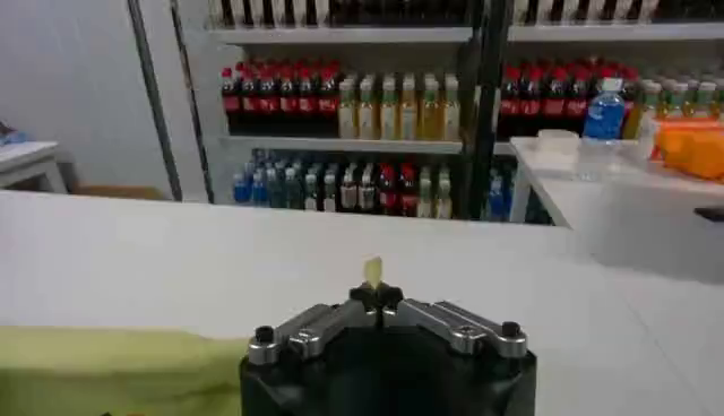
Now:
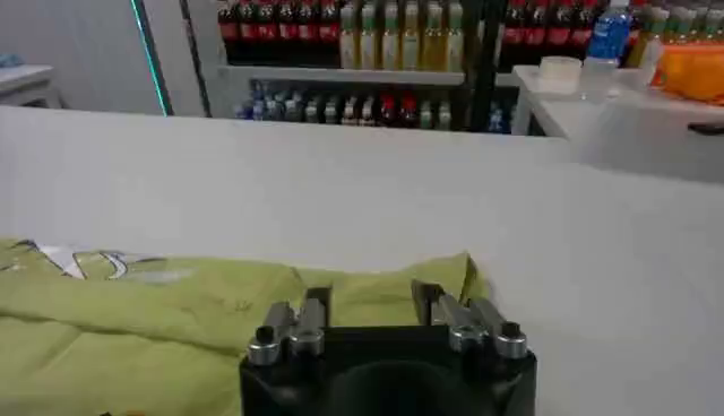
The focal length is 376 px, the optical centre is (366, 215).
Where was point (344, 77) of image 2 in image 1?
[343, 146]
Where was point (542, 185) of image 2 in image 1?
[544, 289]
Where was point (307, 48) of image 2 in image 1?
[307, 119]
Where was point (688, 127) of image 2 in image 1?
[695, 211]
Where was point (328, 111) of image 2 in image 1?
[328, 179]
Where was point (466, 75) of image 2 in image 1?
[464, 144]
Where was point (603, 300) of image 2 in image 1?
out of view
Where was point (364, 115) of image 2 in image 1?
[364, 183]
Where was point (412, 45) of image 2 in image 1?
[410, 117]
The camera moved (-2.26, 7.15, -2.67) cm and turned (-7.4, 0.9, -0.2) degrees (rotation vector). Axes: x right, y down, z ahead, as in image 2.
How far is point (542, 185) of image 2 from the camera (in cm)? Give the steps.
Match in image 1: (544, 289)
Lens distortion: small
With the camera's turn undone = (544, 289) rotated by (7.4, -0.9, 0.2) degrees = (534, 240)
Shift in y = 240 - 185 = 55 px
Pixels from centre = 240 - 215 = 25 px
Depth = (focal length * move down - pixels from centre * move ahead) / shift = (376 * 7.15 - 25 * (-2.67)) / 55 = (2688.4 - (-66.75)) / 55 = 2755.15 / 55 = 50.1 cm
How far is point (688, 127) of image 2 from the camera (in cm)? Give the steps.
Match in image 1: (695, 211)
Lens distortion: small
With the camera's turn undone = (695, 211) rotated by (7.4, -0.9, 0.2) degrees = (688, 164)
Shift in y = 164 - 127 = 37 px
Pixels from centre = 164 - 215 = -51 px
Depth = (focal length * move down - pixels from centre * move ahead) / shift = (376 * 7.15 - (-51) * (-2.67)) / 37 = (2688.4 - 136.17) / 37 = 2552.23 / 37 = 69.0 cm
